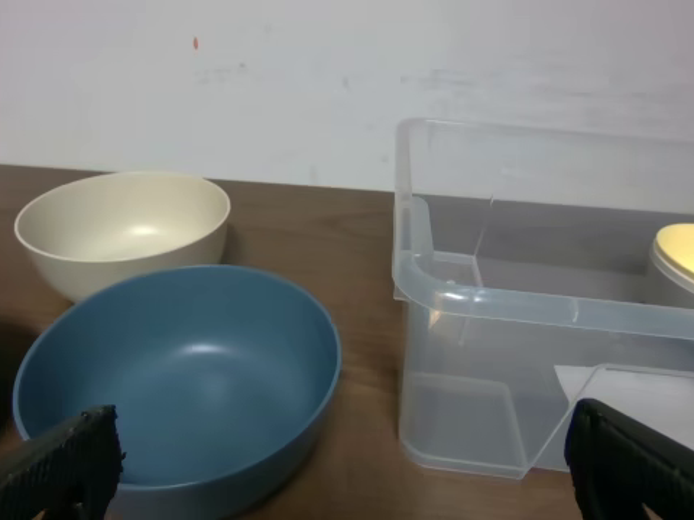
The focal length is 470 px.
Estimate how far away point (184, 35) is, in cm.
53.5
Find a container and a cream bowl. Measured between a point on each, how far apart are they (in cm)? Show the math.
Container: at (535, 208), depth: about 42.9 cm
Cream bowl: at (117, 226), depth: about 46.4 cm
Gap in the image plane: about 39.9 cm
Depth gap = 46.4 - 42.9 = 3.5 cm
Straight-line distance = sqrt(gap in the image plane^2 + depth gap^2) = sqrt(39.9^2 + 3.5^2) = 40.1 cm
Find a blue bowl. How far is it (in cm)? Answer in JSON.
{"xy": [201, 345], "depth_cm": 33.7}
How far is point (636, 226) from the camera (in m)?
0.429
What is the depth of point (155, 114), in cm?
58.5
